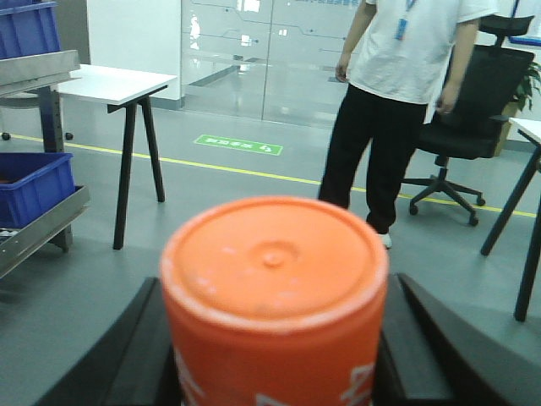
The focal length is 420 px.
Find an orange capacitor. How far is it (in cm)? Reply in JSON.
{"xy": [275, 288], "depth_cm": 7.5}
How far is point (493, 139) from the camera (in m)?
2.42
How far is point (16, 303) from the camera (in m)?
1.59
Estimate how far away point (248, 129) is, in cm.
387.4
